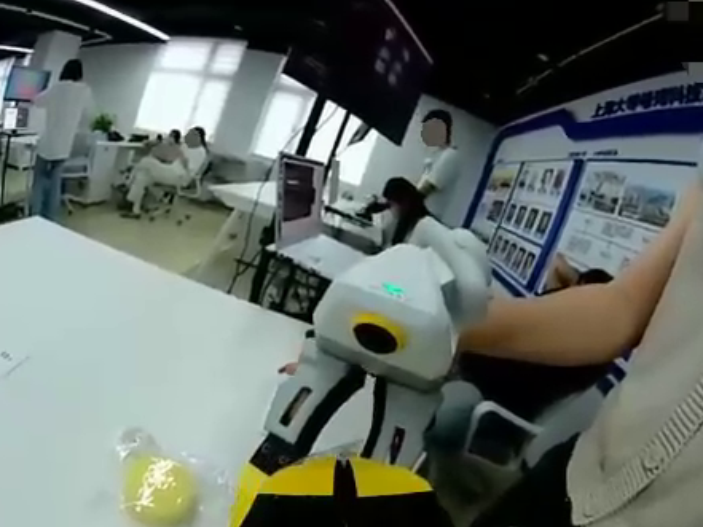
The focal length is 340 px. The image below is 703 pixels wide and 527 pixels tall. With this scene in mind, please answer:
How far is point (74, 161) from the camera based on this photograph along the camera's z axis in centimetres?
257.2

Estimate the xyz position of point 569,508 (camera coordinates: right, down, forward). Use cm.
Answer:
(17.7, 18.7, 17.2)

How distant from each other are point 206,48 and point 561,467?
5.758 m

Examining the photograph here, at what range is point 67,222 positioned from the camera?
2506 millimetres

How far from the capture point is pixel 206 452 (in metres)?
0.339

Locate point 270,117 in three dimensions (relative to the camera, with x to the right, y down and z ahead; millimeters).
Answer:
(-1133, -2114, 4417)

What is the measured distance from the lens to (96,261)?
653mm

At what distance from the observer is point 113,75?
3.968m

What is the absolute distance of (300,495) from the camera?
0.240 ft

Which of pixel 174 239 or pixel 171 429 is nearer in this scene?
pixel 171 429

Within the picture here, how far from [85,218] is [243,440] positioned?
3.615 metres

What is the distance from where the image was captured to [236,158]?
440.6 centimetres

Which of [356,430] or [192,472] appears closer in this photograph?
[192,472]

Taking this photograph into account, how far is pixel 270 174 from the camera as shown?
440.0cm

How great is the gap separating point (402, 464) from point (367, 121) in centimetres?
89.3

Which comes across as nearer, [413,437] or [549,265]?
[413,437]

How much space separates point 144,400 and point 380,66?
0.918 meters

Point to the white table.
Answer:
[18,445]
